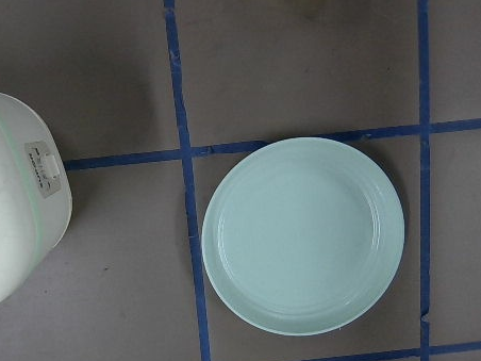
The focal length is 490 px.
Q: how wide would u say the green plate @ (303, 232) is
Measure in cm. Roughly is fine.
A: Roughly 20 cm.
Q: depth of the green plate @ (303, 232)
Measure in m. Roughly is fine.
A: I'd estimate 0.50 m.
